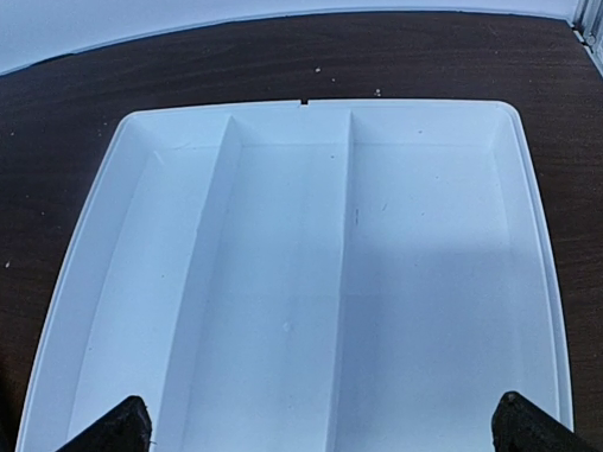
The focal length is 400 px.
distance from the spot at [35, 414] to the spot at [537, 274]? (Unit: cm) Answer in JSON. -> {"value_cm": 27.6}
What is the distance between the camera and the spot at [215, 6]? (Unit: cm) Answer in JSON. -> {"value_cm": 40.4}
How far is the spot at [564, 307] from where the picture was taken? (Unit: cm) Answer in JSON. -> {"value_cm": 19.7}
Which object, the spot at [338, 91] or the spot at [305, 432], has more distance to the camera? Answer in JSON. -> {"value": "spot at [338, 91]"}
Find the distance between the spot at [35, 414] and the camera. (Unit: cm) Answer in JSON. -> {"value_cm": 17.3}
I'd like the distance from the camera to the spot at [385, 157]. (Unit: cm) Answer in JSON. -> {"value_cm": 26.3}
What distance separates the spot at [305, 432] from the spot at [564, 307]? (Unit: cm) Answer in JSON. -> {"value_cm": 16.1}
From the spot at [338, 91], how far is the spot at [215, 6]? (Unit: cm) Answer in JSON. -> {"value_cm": 21.5}
